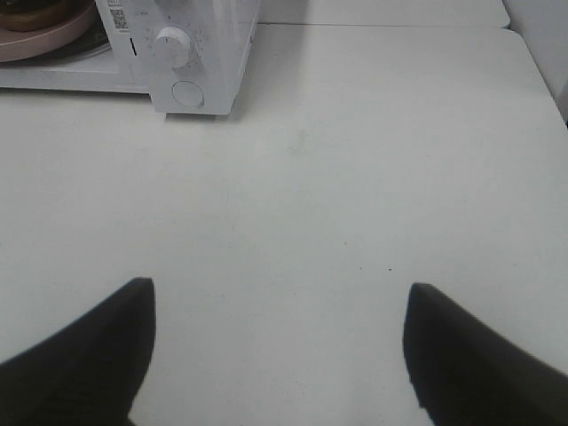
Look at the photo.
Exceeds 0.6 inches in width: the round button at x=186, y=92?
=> Yes.
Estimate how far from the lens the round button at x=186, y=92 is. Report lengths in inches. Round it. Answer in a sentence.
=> Its depth is about 20 inches.
